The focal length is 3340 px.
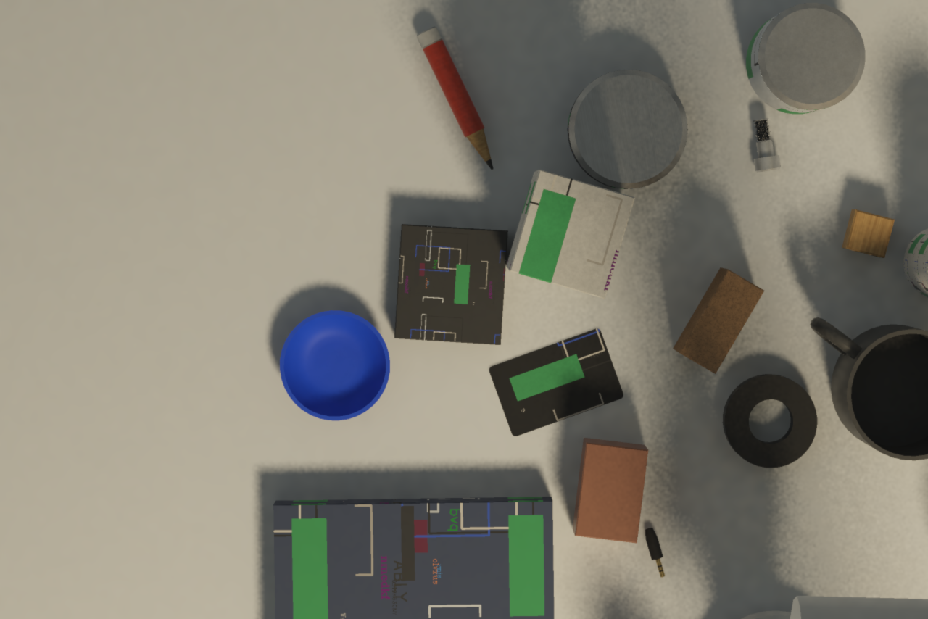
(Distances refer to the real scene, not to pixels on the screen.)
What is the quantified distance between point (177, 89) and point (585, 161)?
0.300 metres

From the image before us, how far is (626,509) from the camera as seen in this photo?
2.365 meters

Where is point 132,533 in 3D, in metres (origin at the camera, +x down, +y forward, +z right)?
(0.162, 2.418, -0.240)

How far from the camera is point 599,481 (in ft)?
7.757

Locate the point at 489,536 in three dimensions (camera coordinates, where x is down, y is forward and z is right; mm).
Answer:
(163, 2388, 18)

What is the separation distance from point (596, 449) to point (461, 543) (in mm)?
120

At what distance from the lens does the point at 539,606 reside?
2390 millimetres

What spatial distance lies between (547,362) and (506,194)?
125 mm

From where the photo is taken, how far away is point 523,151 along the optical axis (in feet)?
7.907

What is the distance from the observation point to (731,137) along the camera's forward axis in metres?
2.410

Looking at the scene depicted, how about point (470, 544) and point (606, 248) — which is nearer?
point (606, 248)

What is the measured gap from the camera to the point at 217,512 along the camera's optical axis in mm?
2418

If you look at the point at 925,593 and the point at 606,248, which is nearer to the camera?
the point at 606,248

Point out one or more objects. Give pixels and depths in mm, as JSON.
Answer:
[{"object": "bowl", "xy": [335, 365], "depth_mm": 2411}]

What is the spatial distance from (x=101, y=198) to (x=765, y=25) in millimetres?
493

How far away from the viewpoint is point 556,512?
2418 mm

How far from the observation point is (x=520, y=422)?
7.924 feet
